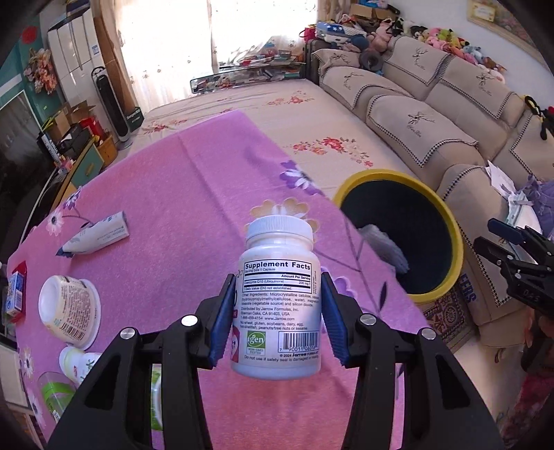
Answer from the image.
For a 1.8cm opening, is the white supplement bottle narrow enough? (yes/no) Answer: no
Estimate the true distance between the white supplement bottle at (277, 301) and the pink flowered tablecloth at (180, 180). Reply in plain English. Answer: ~23.3cm
Let me know the depth of the beige sofa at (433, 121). Reply in plain English. Answer: Its depth is about 83.5cm.
Give the 3D distance separating the white tube at (97, 235) and the beige sofa. Reply in plain English. Answer: I'd say 141.8cm.
How far into the scene is the white tube, counting from the camera? Reply in plain English. Answer: I'd estimate 19.5cm.
Which has more distance from the camera: the white supplement bottle or the pink flowered tablecloth? Reply in plain English. Answer: The farther one is the pink flowered tablecloth.
